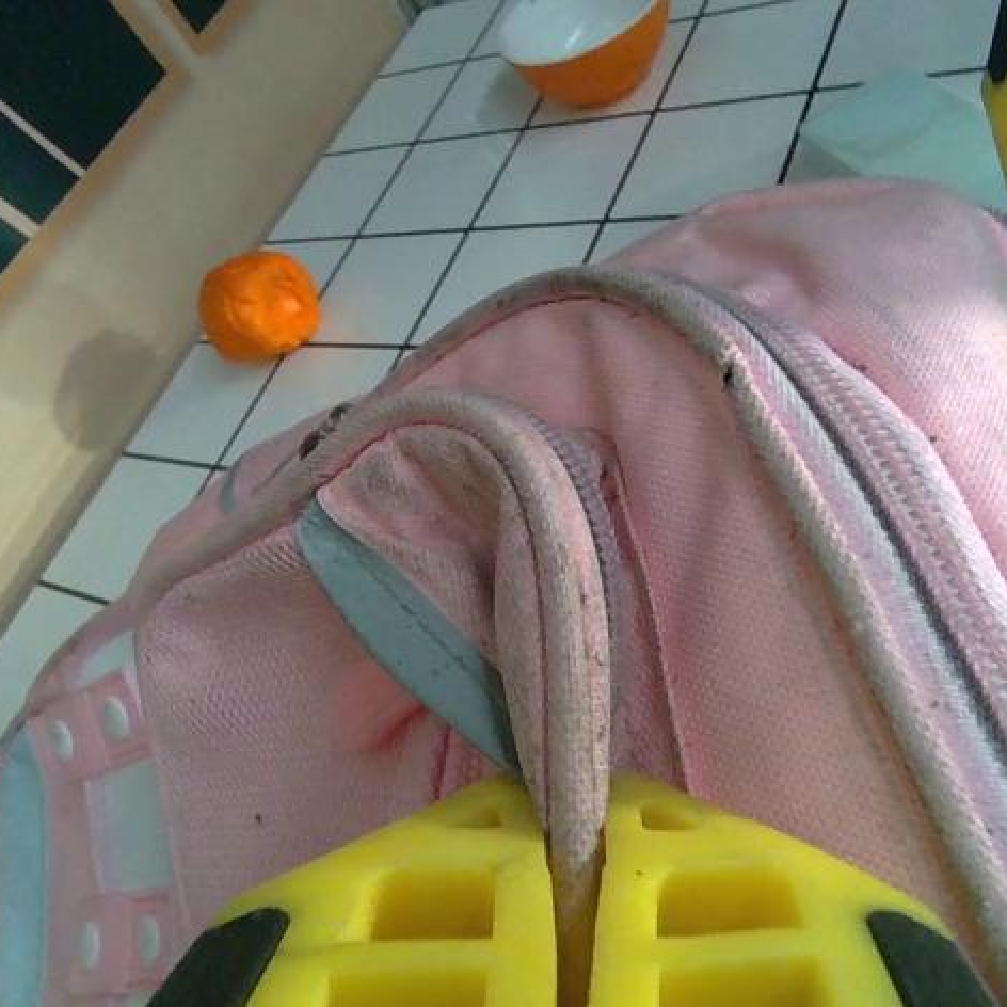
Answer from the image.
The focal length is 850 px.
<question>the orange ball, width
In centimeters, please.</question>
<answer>7 cm</answer>
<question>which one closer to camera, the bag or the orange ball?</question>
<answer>the bag</answer>
